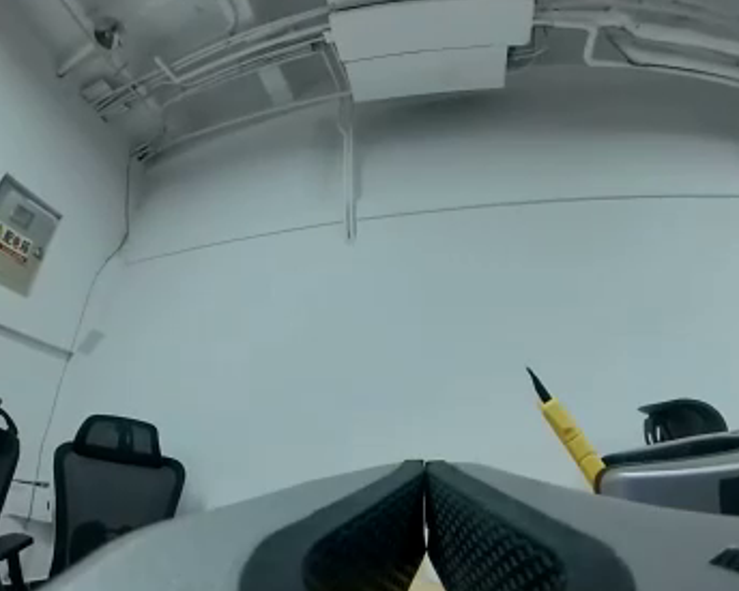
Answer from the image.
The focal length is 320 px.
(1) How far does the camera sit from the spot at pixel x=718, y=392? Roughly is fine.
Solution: 0.8 m
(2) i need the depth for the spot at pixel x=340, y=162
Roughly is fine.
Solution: 1.8 m
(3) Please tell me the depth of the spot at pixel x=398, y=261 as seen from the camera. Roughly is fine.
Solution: 1.5 m
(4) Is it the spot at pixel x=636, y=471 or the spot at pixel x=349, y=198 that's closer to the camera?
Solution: the spot at pixel x=636, y=471
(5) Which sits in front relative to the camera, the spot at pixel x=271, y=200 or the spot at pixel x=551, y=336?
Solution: the spot at pixel x=551, y=336
